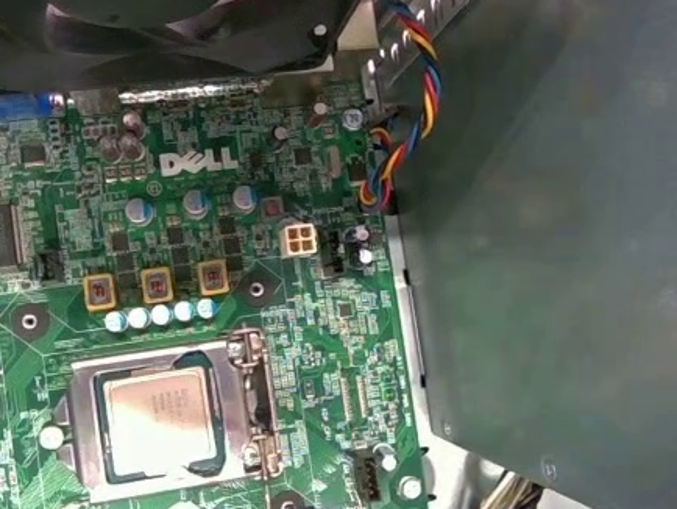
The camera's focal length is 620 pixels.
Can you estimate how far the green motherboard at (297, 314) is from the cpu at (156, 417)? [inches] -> Estimated: 2.3 in.
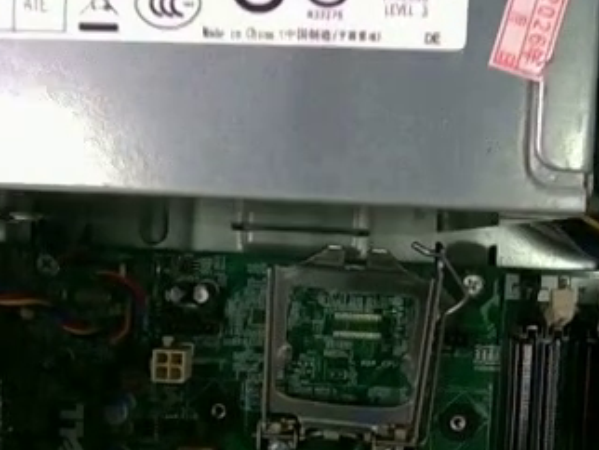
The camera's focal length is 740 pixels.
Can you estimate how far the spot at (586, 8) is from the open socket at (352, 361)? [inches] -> Estimated: 6.2 in.
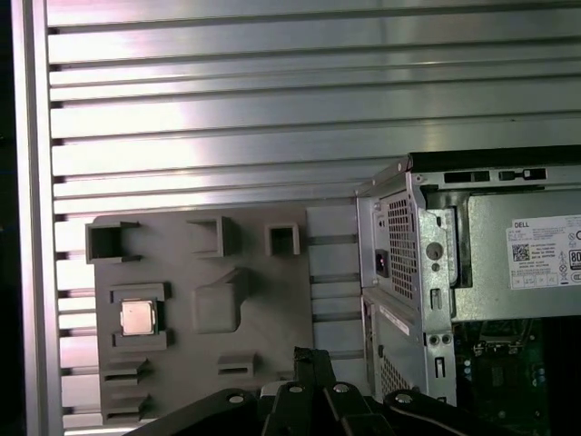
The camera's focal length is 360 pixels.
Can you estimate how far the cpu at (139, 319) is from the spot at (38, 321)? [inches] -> Estimated: 4.6 in.
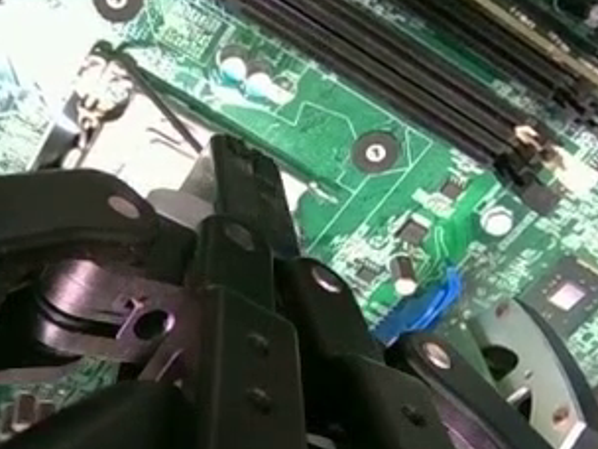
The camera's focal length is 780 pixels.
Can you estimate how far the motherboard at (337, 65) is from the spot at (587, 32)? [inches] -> Estimated: 2.2 in.
